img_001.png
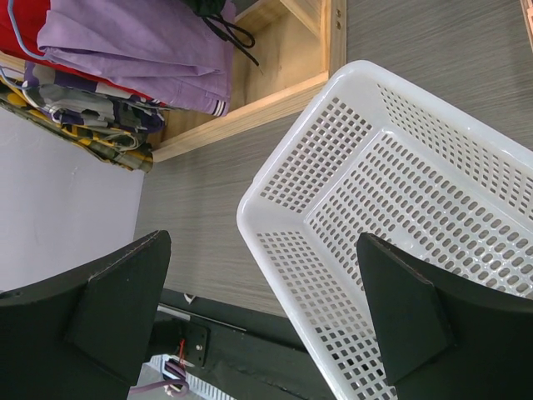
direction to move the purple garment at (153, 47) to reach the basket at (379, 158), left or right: right
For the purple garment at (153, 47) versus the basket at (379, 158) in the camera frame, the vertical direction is up.
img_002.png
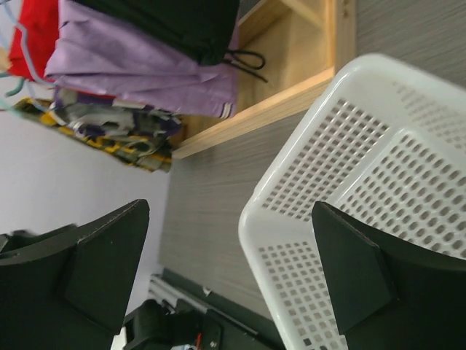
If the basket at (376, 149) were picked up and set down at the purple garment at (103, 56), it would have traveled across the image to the left.
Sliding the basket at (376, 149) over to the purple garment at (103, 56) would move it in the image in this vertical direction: up.
